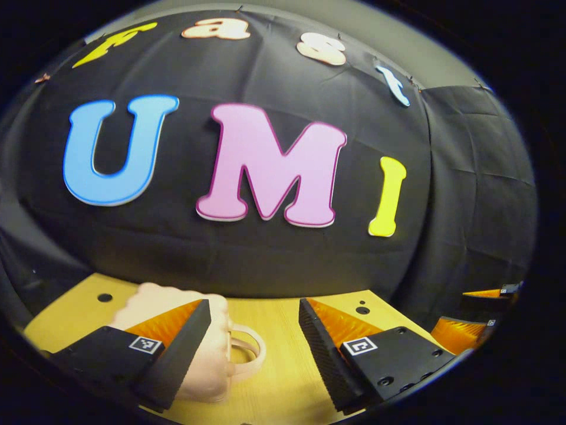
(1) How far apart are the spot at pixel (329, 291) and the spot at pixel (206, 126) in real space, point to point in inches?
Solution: 26.0 inches or so.
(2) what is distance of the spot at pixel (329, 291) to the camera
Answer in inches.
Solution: Roughly 22.8 inches.
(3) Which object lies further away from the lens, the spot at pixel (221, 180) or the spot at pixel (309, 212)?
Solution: That's the spot at pixel (309, 212).
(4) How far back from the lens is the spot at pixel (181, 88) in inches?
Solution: 12.7 inches from the camera.
